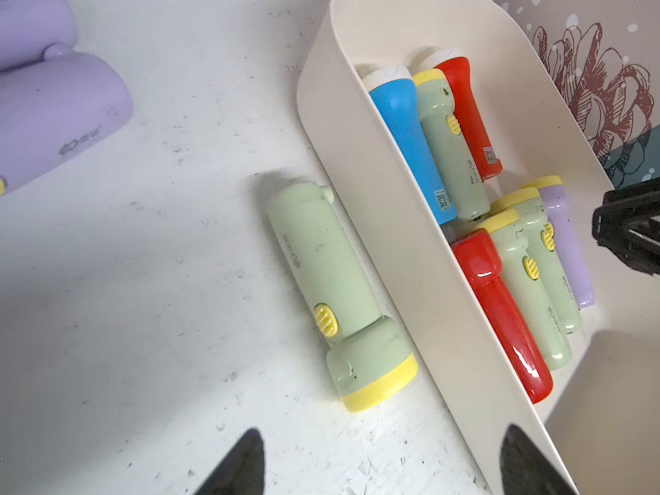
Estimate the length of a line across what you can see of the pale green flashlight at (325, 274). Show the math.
Physical span ≈ 11.9 cm
Opposite edges: (281, 189), (389, 397)
Span in pixels = √((389 − 281)² + (397 − 189)²) = 234 px
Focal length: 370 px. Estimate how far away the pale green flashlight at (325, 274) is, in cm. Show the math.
Depth = focal length × physical span / span in pixels = 370 × 11.9 / 234 = 18.8 cm
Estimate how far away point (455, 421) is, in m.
0.247
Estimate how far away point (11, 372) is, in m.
0.147
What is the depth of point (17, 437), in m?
0.141
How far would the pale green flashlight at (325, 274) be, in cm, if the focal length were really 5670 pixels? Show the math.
Depth = focal length × physical span / span in pixels = 5670 × 11.9 / 234 = 288.3 cm
